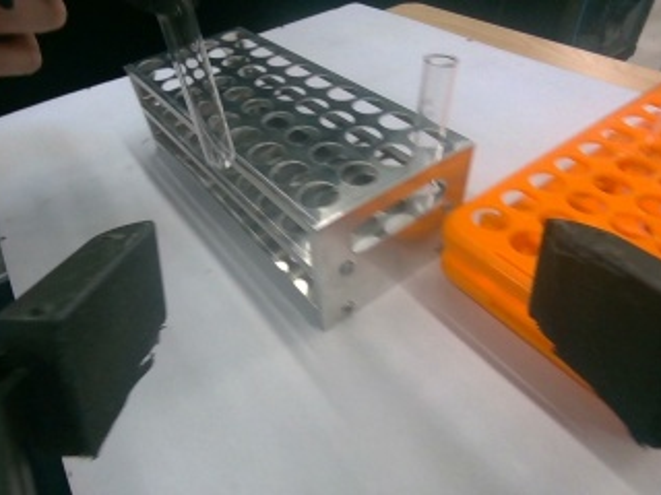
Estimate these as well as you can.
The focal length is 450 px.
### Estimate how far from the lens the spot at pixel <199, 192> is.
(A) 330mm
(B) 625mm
A

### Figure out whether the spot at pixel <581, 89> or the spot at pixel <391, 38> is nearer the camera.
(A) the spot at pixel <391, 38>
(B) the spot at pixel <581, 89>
B

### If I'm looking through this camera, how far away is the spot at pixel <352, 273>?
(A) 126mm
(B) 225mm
B

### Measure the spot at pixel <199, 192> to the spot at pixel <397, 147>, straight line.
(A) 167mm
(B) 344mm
A

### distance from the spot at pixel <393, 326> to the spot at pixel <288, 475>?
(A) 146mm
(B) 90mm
B

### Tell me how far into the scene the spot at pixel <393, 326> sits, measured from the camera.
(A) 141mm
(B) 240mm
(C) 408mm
B

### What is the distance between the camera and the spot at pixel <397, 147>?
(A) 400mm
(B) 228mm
B

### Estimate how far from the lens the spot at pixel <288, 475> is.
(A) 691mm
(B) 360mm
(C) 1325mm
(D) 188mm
D

